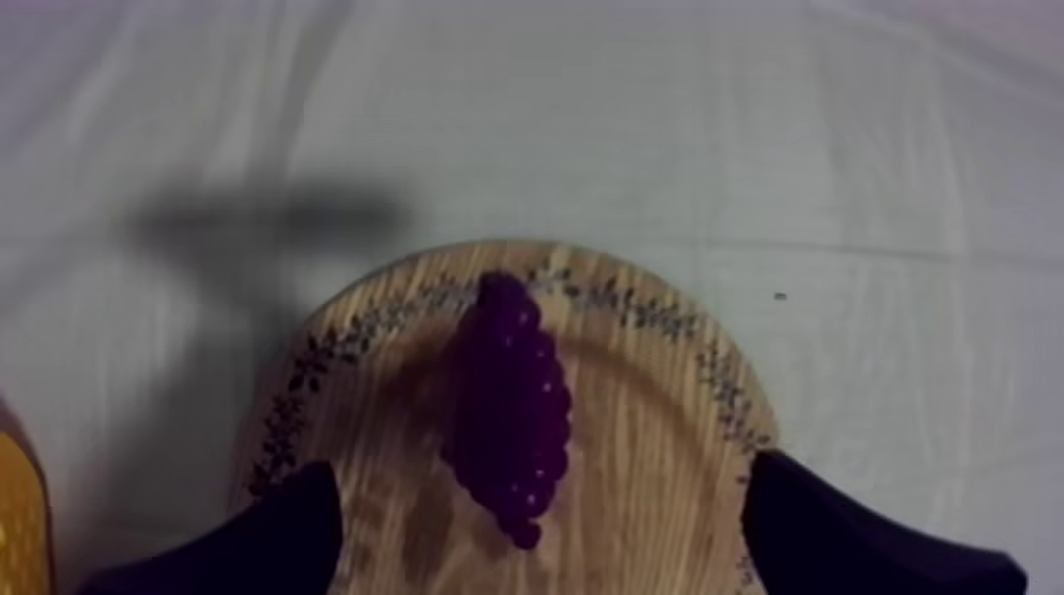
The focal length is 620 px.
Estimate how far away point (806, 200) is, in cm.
38.8
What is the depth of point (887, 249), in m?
0.396
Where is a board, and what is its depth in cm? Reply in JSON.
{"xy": [651, 429], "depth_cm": 36.2}
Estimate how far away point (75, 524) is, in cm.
29.5
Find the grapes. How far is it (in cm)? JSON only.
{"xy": [510, 404], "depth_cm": 34.3}
